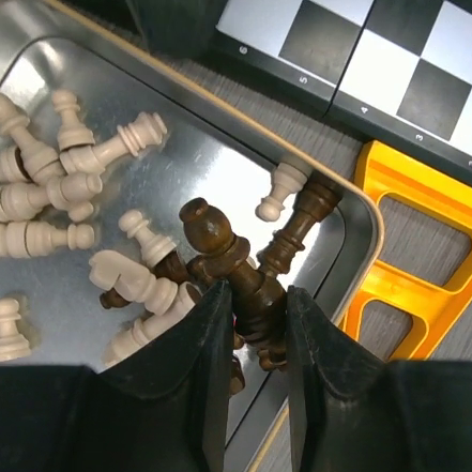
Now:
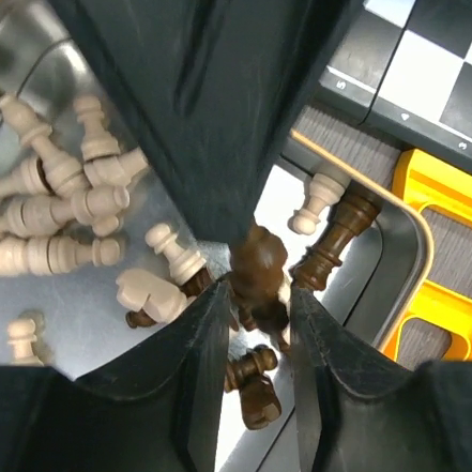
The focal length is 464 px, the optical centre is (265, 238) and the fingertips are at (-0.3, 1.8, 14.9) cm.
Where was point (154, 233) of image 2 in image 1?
[127, 219]
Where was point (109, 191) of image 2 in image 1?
[83, 177]
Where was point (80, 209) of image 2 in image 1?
[56, 194]
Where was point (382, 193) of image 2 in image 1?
[340, 180]
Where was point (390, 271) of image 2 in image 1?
[350, 255]
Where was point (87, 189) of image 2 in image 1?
[62, 176]
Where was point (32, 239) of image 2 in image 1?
[11, 223]
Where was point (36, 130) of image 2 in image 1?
[15, 120]
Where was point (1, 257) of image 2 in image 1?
out of view
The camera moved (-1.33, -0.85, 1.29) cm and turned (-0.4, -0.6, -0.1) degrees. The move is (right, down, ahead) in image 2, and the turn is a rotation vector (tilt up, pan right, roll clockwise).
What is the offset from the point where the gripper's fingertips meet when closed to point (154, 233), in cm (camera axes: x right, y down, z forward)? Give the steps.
Match in image 1: (127, 219)
Lens distortion: small
Without the rotation = (127, 219) rotated by (0.4, 0.6, 0.1) degrees = (132, 216)
Disparity in x = 132 − 154 = -22 px
Pixels from centre = 132 − 265 = -133 px
Depth = (focal length × move right − pixels from centre × move ahead) ÷ disparity = (464 × (-1.33) − (-133) × 1.29) ÷ (-22) = (-617.12 − (-171.57)) ÷ (-22) = -445.55 ÷ (-22) = 20.3 cm
Right of the camera = (x − centre x) × depth ÷ focal length = (154 − 265) × 20.3 ÷ 464 = -4.9 cm
Down from the camera = (y − centre y) × depth ÷ focal length = (233 − 238) × 20.3 ÷ 464 = -0.2 cm
Offset = (right, down, depth) − fingertips = (-4.9, -0.2, 20.3) − (-0.3, 1.8, 14.9) = (-4.6, -2.0, 5.4) cm
Would closing now pinch that exact spot? no
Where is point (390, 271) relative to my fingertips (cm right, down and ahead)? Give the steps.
Match in image 1: (350, 255)
Lens distortion: small
Without the rotation = (350, 255) rotated by (0.4, 0.6, 0.1) degrees = (355, 252)
Disparity in x = 355 − 390 = -35 px
Pixels from centre = 355 − 265 = 90 px
Depth = (focal length × move right − pixels from centre × move ahead) ÷ disparity = (464 × (-1.33) − 90 × 1.29) ÷ (-35) = (-617.12 − 116.1) ÷ (-35) = -733.22 ÷ (-35) = 20.9 cm
Right of the camera = (x − centre x) × depth ÷ focal length = (390 − 265) × 20.9 ÷ 464 = 5.6 cm
Down from the camera = (y − centre y) × depth ÷ focal length = (271 − 238) × 20.9 ÷ 464 = 1.5 cm
Offset = (right, down, depth) − fingertips = (5.6, 1.5, 20.9) − (-0.3, 1.8, 14.9) = (5.9, -0.3, 6.0) cm
Would closing now pinch that exact spot? no
